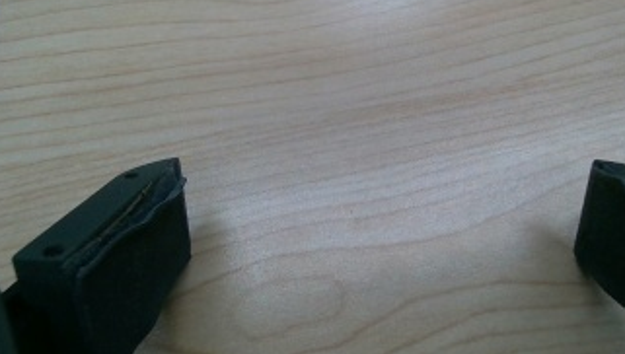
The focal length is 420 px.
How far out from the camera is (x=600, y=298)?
0.298 ft

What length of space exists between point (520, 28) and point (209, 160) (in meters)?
0.10

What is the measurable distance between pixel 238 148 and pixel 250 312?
1.65 inches

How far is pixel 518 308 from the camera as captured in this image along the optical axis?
0.09 meters

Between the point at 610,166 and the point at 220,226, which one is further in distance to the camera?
the point at 220,226

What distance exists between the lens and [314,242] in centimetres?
10.1

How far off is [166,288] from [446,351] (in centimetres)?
5.9

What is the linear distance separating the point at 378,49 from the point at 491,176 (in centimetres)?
4.9

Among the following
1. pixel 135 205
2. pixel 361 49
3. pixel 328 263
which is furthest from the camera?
pixel 361 49

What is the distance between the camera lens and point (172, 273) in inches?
3.30

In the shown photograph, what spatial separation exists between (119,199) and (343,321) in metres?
0.05

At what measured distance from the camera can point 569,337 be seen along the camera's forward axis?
0.09 metres

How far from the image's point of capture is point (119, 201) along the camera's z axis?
73 millimetres

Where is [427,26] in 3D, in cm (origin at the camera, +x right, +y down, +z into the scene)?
(3.5, -4.6, 12.6)

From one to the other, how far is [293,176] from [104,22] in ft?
0.26

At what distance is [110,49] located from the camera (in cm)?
12.9

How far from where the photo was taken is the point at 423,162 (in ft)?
0.35

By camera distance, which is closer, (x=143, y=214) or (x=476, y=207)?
(x=143, y=214)

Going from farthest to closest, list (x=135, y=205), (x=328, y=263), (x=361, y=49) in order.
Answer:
(x=361, y=49) > (x=328, y=263) > (x=135, y=205)

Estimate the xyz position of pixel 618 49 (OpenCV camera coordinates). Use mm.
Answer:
(90, -38, 118)

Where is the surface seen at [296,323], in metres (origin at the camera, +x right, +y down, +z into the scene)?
(-0.003, 0.032, 0.094)

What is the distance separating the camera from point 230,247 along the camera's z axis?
102mm

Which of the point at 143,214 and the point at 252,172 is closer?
the point at 143,214
